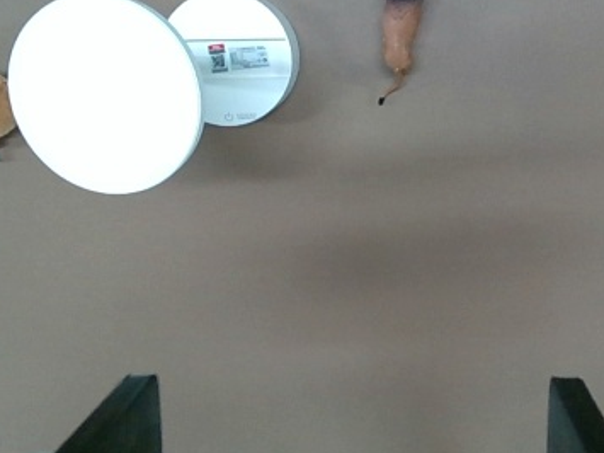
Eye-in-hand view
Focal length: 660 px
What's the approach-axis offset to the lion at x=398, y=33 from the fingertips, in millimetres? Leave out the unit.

392

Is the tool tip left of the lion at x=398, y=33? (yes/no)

Yes

